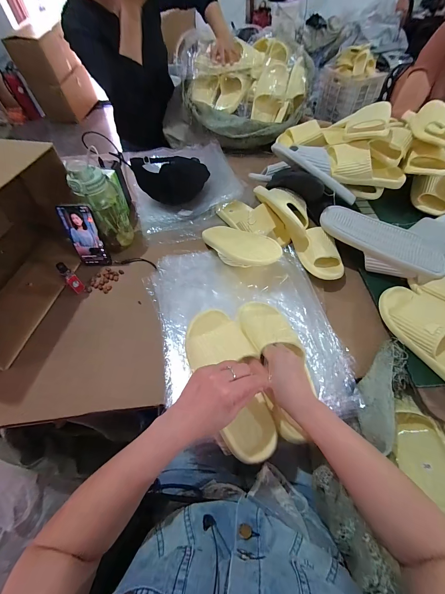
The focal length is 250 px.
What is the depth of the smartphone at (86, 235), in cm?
59.0
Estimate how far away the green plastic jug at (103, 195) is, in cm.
59.5
